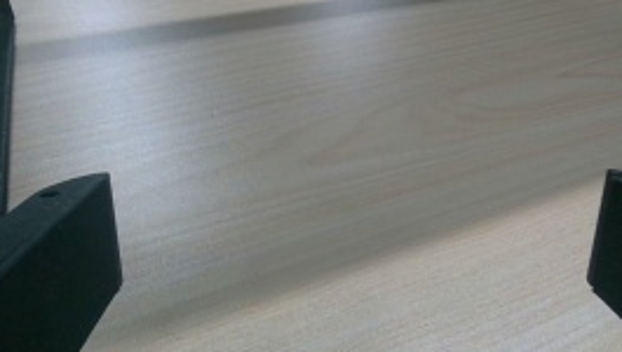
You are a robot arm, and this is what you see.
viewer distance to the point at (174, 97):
33.4 centimeters
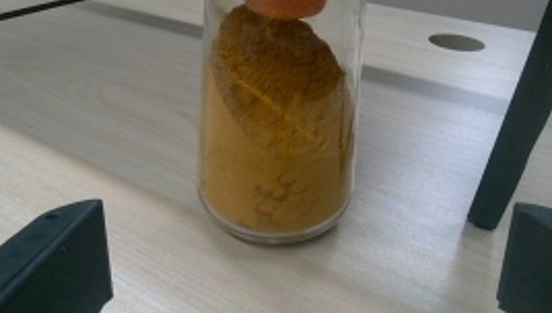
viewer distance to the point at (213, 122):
16.3 centimeters
